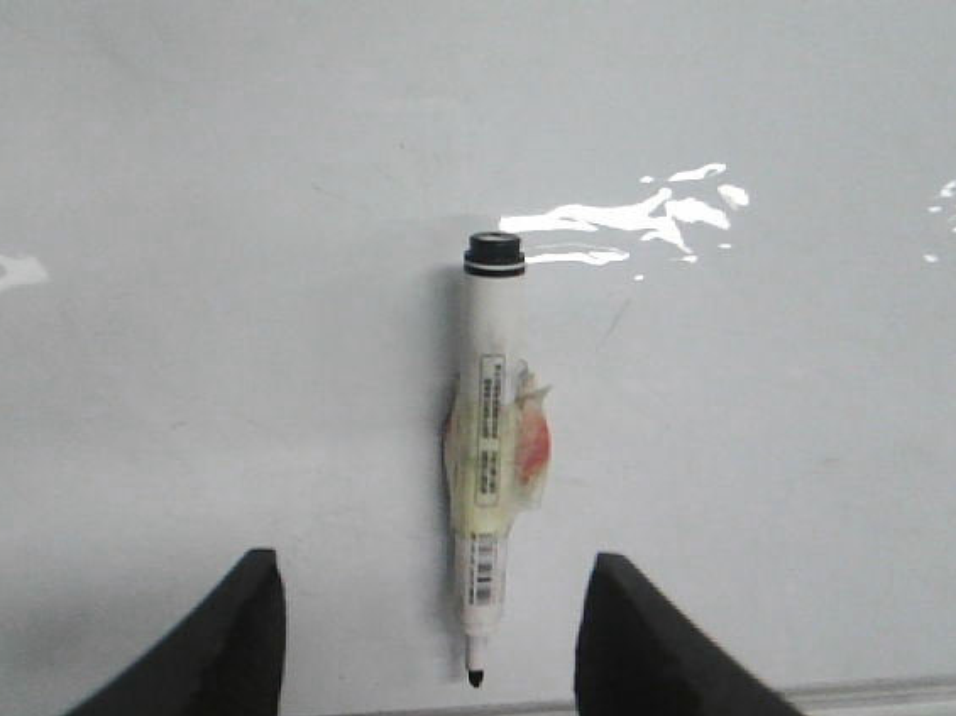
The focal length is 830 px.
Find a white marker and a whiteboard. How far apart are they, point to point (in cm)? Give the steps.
White marker: pixel (494, 457), depth ~ 22.0 cm
Whiteboard: pixel (183, 220), depth ~ 22.5 cm
Gap across the image ~ 10.5 cm
Depth gap = 22.5 - 22.0 = 0.5 cm
Distance = sqrt(gap across the image**2 + depth gap**2) = sqrt(10.5**2 + 0.5**2) = 10.5 cm
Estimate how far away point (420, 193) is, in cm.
22.5
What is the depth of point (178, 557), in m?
0.253
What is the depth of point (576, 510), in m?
0.253
